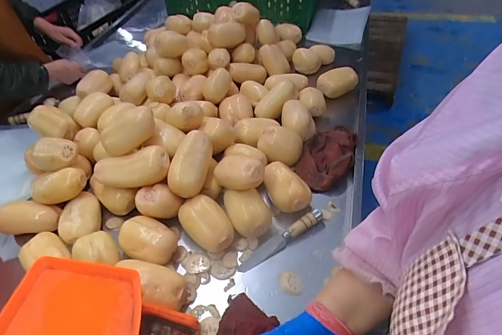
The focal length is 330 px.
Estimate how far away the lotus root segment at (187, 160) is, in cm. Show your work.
Edges: (201, 131), (181, 197)
Real span across the view ≈ 14.8 cm
Span in pixels = √((201 − 181)² + (197 − 131)²) = 69 px
Distance from the camera = focal length × real span ÷ span in pixels = 330 × 14.8 ÷ 69 = 70.8 cm
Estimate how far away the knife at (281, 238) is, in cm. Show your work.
Edges: (237, 270), (322, 212)
Real span across the view ≈ 21.2 cm
Span in pixels = √((322 − 237)² + (270 − 212)²) = 103 px
Distance from the camera = focal length × real span ÷ span in pixels = 330 × 21.2 ÷ 103 = 67.9 cm
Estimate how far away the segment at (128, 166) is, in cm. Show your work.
Edges: (93, 177), (168, 155)
Real span across the view ≈ 16.8 cm
Span in pixels = √((168 − 93)² + (177 − 155)²) = 78 px
Distance from the camera = focal length × real span ÷ span in pixels = 330 × 16.8 ÷ 78 = 71.1 cm
